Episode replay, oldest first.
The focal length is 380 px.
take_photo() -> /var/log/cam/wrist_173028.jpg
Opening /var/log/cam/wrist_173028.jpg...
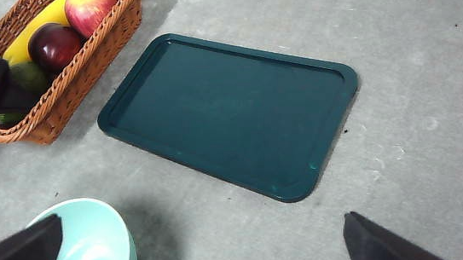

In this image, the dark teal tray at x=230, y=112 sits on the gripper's right.
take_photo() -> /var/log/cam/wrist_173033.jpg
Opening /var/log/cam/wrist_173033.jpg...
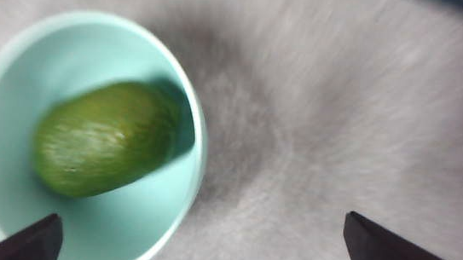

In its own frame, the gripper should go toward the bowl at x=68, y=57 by 0.073 meters left and 0.035 meters up.
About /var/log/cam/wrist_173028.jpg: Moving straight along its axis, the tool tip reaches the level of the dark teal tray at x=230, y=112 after 0.289 meters.
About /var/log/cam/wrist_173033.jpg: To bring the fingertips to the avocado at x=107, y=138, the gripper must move 0.044 meters left, 0.006 meters up and 0.059 meters forward.
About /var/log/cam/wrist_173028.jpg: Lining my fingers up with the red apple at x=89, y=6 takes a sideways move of 0.141 meters left.
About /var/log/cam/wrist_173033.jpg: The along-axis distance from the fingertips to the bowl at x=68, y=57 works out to 0.105 meters.
